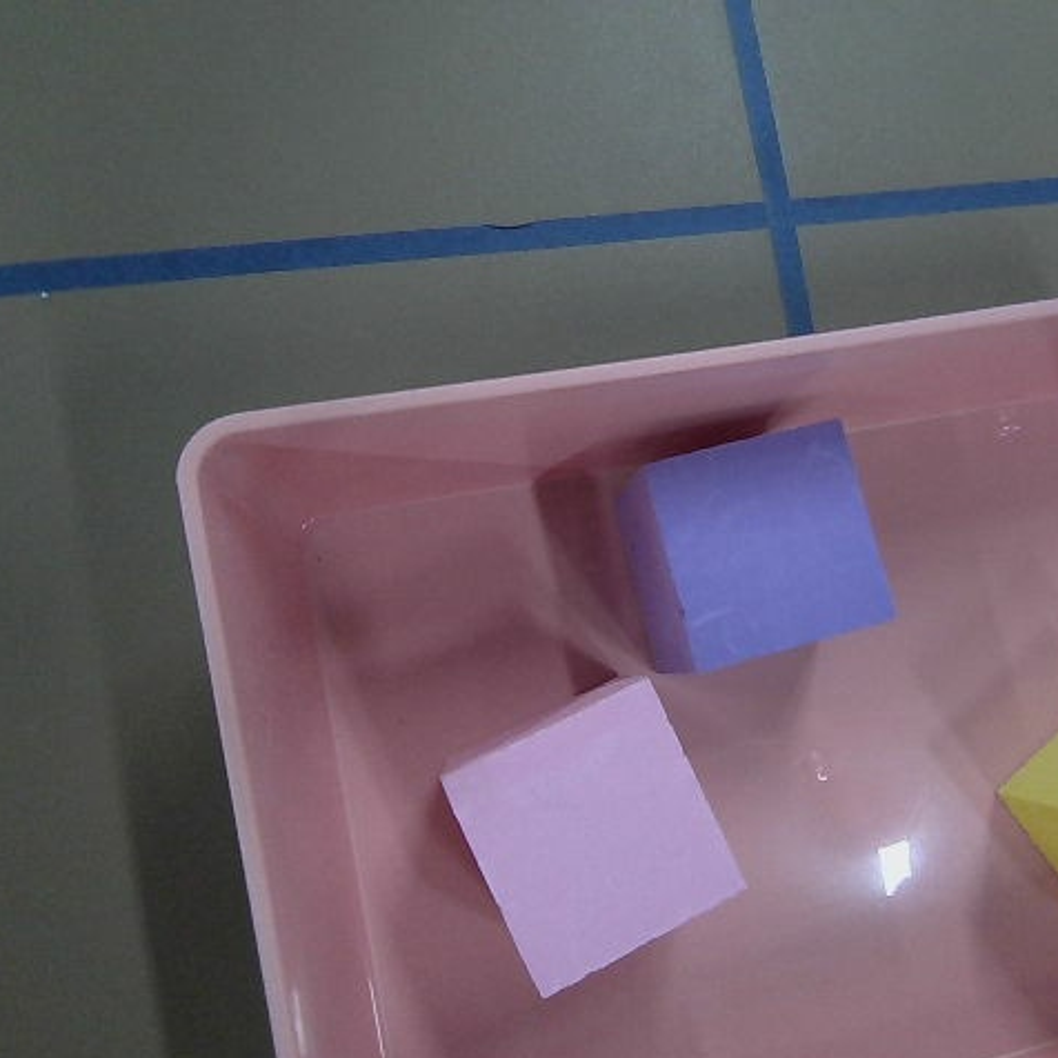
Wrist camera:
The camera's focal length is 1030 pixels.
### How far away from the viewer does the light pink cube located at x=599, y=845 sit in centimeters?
About 27.5 centimetres.

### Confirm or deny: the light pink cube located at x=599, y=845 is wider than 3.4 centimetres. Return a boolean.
True

